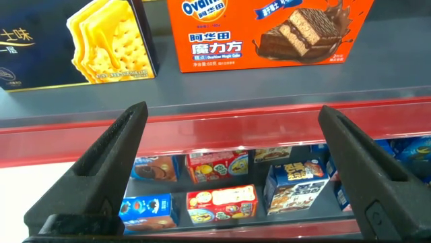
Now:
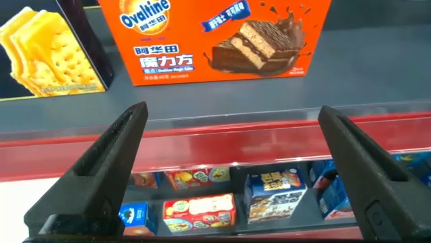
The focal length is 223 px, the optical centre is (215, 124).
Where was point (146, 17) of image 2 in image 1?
[206, 5]
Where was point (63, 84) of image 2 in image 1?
[117, 70]
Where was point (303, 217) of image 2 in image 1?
[321, 208]
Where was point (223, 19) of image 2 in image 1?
[276, 7]
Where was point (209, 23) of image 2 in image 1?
[262, 11]
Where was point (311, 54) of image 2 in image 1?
[353, 41]
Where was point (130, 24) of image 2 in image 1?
[190, 11]
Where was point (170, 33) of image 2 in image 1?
[225, 20]
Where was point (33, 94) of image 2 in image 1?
[87, 80]
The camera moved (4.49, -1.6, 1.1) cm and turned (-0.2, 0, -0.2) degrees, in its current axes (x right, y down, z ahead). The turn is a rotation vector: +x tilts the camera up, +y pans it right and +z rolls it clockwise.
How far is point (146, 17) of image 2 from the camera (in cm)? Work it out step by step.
Same point in image 1: (206, 5)
Lens distortion: small
Corrected for the turn = (206, 5) rotated by (0.2, 0, 0.2) degrees = (206, 4)
Shift in x = 206 − 146 = 60 px
Pixels from centre = 206 − 215 = -9 px
Depth = (focal length × move right − pixels from centre × move ahead) ÷ shift = (223 × 4.49 − (-9) × 1.1) ÷ 60 = (1001.27 − (-9.9)) ÷ 60 = 1011.17 ÷ 60 = 16.9 cm
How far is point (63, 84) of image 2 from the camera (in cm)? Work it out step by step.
Same point in image 1: (117, 70)
Lens distortion: small
Corrected for the turn = (117, 70) rotated by (0.2, 0, 0.2) degrees = (117, 69)
Shift in x = 117 − 63 = 54 px
Pixels from centre = 117 − 215 = -98 px
Depth = (focal length × move right − pixels from centre × move ahead) ÷ shift = (223 × 4.49 − (-98) × 1.1) ÷ 54 = (1001.27 − (-107.8)) ÷ 54 = 1109.07 ÷ 54 = 20.5 cm
